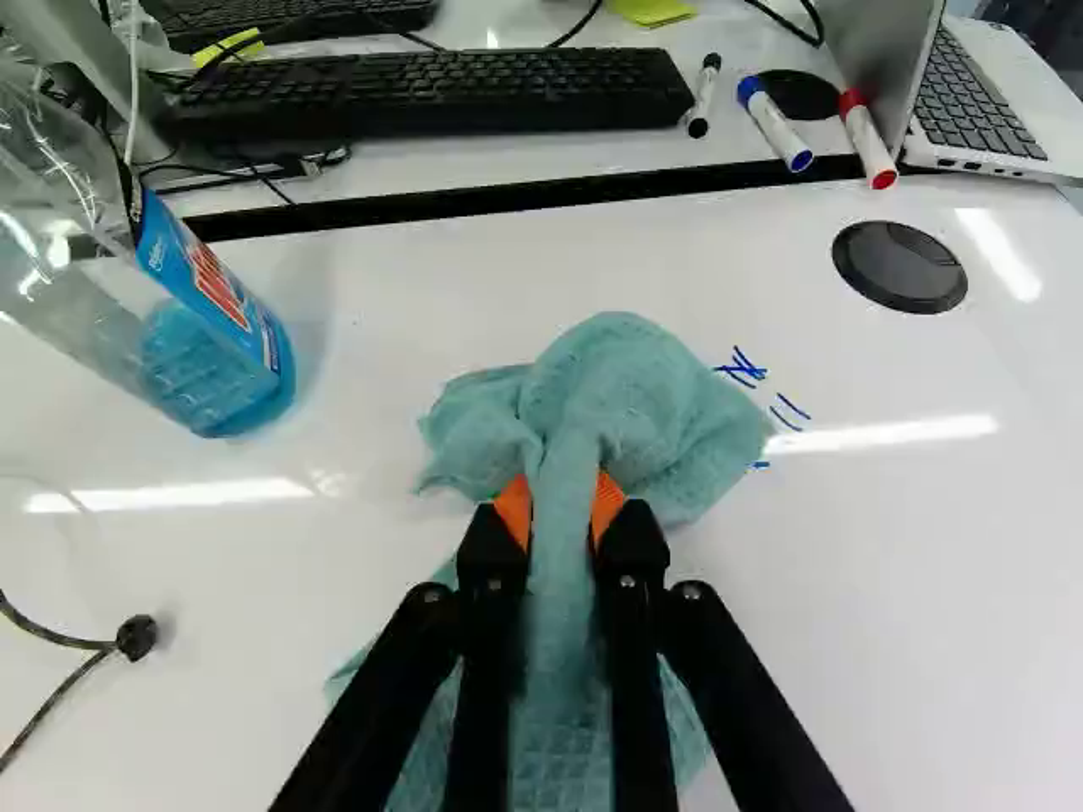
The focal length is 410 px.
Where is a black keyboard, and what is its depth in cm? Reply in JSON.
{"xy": [423, 90], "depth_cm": 33.1}
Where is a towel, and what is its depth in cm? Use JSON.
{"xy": [618, 396], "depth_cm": 16.8}
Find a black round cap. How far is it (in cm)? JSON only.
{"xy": [901, 268], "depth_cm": 27.5}
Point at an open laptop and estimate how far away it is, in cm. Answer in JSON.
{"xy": [999, 100], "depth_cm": 34.7}
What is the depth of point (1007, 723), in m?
0.162
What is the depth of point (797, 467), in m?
0.217
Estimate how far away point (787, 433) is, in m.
0.226
